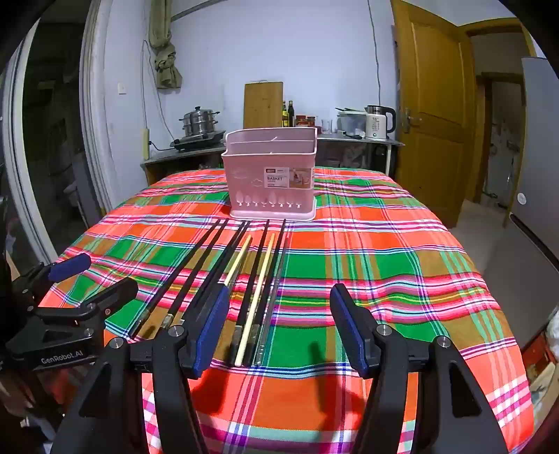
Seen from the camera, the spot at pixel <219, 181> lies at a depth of 56.1 centimeters.
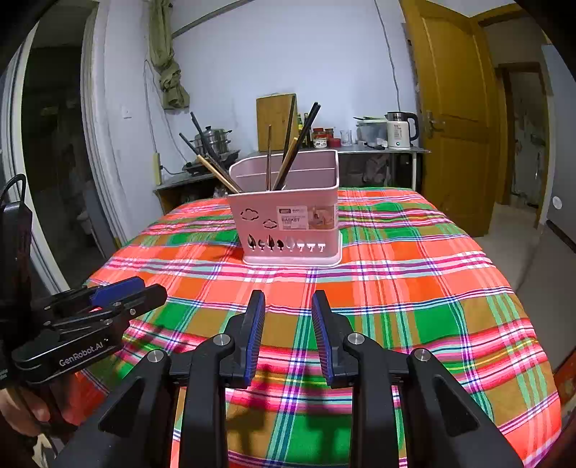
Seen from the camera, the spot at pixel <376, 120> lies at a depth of 120.8 centimeters.
